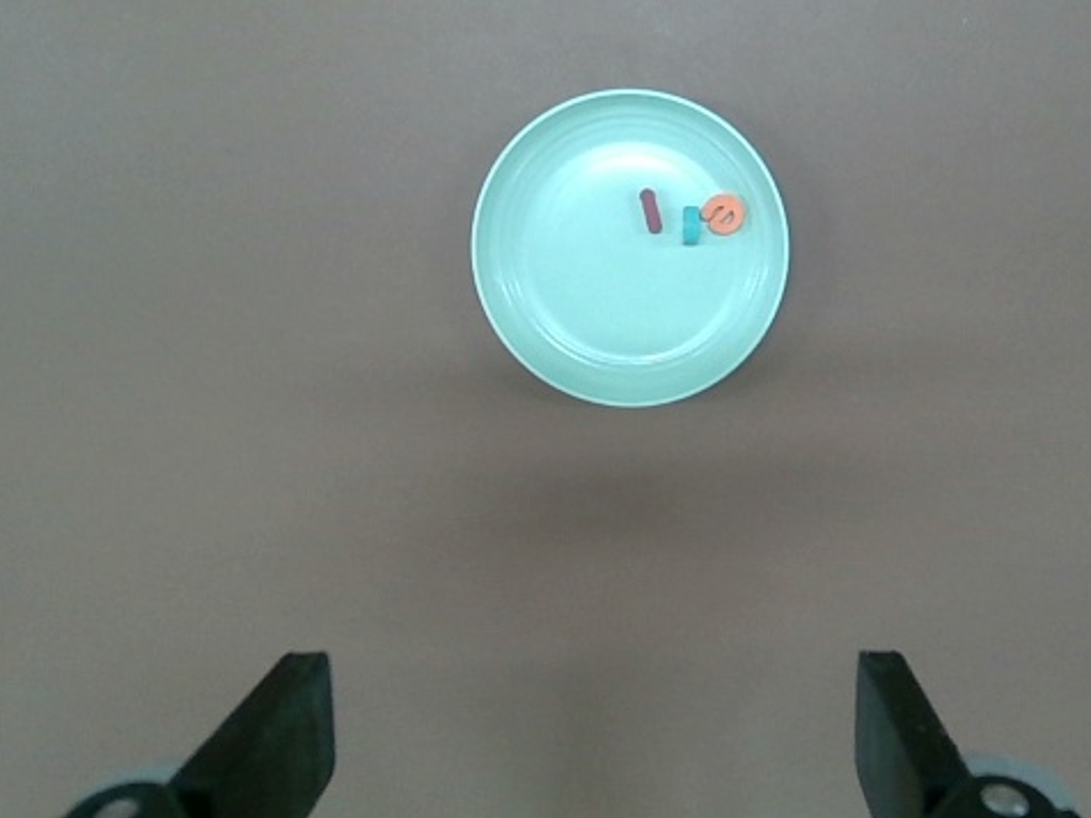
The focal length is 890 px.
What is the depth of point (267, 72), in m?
0.56
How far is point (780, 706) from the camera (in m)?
0.64
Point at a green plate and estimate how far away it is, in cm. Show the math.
Location: (578, 326)
Endpoints: (471, 248), (789, 248)
Size in pixels = 789 - 471 = 318 px
Actual size ≈ 19.8 cm
Distance = focal length * actual size / size in pixels = 890 * 19.8 / 318 = 55.4 cm
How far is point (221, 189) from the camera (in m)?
0.57
